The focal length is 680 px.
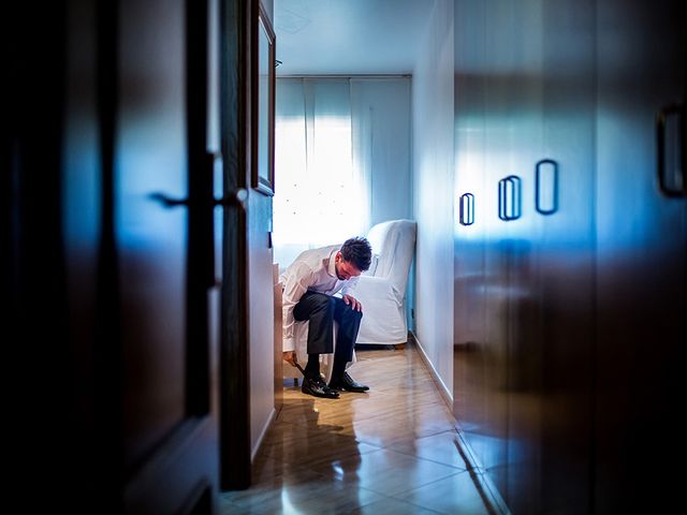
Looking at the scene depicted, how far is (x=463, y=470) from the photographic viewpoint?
8.07ft

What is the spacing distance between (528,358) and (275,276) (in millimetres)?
1985

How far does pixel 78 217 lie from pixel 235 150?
5.50 feet

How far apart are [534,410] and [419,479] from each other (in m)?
0.88

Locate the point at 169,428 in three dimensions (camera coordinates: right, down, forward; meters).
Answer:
(-0.23, 0.22, 0.89)

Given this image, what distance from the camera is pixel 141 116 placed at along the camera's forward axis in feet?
2.62

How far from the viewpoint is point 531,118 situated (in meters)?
1.63

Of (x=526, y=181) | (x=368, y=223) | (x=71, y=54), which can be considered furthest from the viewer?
(x=368, y=223)

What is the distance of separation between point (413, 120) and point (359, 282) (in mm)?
1716

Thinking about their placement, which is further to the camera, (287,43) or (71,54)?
(287,43)

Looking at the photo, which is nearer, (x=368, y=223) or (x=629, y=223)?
(x=629, y=223)

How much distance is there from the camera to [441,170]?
12.8 ft

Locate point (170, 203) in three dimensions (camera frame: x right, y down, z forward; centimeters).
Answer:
(-23, -7, 89)

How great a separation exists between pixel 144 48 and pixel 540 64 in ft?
3.37

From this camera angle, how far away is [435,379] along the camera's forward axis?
4047 millimetres

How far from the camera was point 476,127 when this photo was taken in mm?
2398

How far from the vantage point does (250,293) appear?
2.49 meters

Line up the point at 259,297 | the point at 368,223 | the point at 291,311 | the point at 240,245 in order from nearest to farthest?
the point at 240,245 < the point at 259,297 < the point at 291,311 < the point at 368,223

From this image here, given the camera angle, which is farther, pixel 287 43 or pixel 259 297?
pixel 287 43

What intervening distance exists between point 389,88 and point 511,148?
15.2 feet

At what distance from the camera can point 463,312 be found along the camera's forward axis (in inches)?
106

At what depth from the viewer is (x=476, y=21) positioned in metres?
2.38

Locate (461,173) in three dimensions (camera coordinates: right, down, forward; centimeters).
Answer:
(49, -35, 282)
